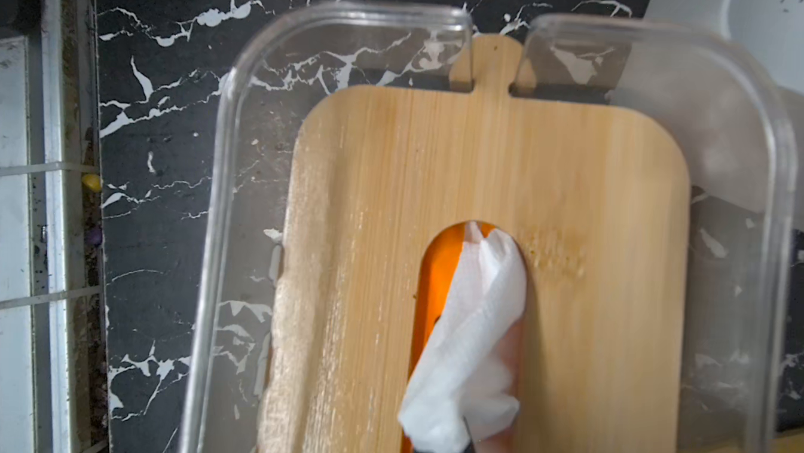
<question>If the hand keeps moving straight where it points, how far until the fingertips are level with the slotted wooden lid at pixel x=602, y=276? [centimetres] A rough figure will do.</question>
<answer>2 cm</answer>
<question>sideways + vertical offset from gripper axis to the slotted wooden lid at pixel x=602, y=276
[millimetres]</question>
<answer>40 mm to the right; 26 mm up</answer>
